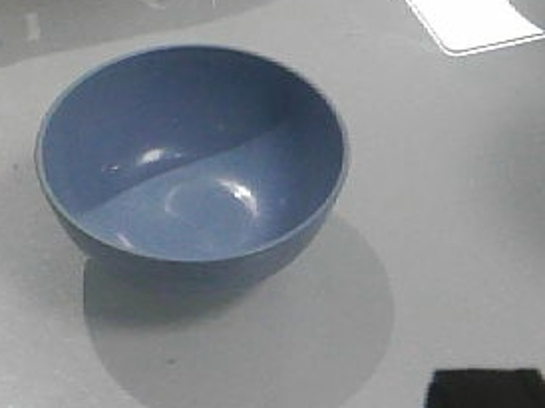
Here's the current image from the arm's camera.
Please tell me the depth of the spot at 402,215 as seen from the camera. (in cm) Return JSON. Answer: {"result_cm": 47.0}
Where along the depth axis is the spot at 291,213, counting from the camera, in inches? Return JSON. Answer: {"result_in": 17.5}
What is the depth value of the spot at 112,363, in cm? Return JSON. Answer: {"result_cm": 40.6}
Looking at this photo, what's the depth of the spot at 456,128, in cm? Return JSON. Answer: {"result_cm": 51.3}
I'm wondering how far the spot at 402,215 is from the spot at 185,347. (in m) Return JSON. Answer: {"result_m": 0.126}
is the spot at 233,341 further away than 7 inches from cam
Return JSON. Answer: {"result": true}
